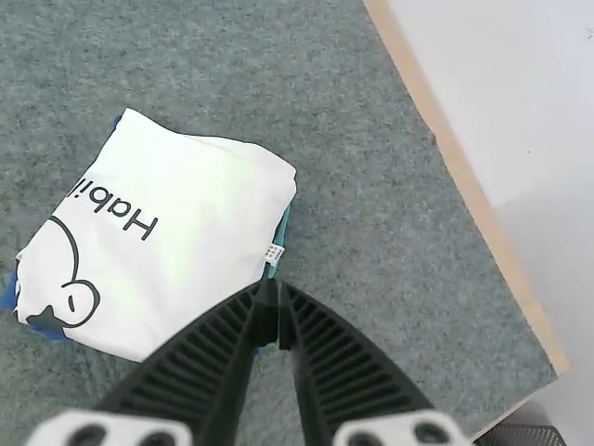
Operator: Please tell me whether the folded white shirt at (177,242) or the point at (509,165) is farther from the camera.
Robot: the point at (509,165)
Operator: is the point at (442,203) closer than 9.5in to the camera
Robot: no
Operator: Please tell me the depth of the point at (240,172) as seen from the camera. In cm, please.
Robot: approximately 30.0cm
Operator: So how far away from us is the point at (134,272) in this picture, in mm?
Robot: approximately 265mm
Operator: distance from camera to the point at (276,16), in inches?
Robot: approximately 18.8in
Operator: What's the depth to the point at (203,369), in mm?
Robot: approximately 92mm
